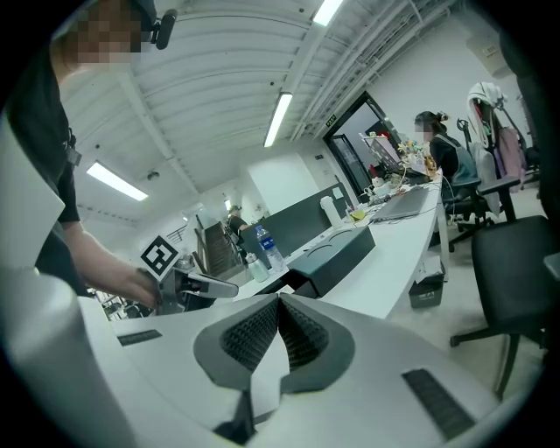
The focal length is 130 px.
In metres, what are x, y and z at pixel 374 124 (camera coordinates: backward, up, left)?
(-2.369, 2.468, -2.258)

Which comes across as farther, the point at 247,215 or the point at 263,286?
the point at 247,215

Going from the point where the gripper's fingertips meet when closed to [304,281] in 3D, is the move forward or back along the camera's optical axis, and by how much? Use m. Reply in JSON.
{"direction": "forward", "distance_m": 0.208}

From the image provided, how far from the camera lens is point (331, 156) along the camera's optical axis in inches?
138.80

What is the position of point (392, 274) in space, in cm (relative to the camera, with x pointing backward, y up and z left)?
(-21.7, -10.0, -22.9)

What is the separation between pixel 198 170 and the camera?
8.311 ft

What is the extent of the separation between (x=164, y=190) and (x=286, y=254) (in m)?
3.321

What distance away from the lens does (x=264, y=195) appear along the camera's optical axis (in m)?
2.757

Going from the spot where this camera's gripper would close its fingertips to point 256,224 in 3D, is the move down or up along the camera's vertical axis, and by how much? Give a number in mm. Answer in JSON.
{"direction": "up", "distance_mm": 59}

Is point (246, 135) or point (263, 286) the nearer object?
point (263, 286)

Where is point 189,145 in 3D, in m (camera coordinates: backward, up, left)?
(-1.810, 1.382, 1.587)

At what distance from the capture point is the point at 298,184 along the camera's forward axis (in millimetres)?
3025

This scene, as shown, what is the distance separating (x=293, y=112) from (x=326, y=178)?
1.828 m

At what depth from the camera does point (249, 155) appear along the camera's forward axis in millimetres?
2776

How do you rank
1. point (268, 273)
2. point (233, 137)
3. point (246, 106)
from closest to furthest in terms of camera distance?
point (268, 273) → point (246, 106) → point (233, 137)

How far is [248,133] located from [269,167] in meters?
0.853

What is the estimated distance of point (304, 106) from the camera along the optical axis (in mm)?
2202

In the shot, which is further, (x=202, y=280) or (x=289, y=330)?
(x=202, y=280)

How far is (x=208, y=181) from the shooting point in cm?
318.1

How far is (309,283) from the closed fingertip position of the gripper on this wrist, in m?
0.210

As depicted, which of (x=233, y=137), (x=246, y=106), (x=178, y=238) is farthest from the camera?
(x=178, y=238)

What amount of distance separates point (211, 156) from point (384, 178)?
2.962m

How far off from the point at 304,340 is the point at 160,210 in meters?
4.467

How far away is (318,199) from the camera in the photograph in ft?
2.689

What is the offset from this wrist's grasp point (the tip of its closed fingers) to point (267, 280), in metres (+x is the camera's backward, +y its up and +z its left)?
(-0.459, -0.192, 0.056)

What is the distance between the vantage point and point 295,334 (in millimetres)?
79

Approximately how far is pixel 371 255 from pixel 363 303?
168 millimetres
